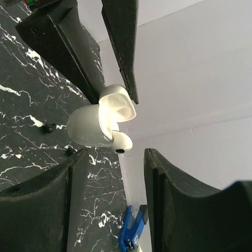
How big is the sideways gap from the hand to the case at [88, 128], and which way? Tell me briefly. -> Estimate: 17 mm to the left.
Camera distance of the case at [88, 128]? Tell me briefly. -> About 133 mm.
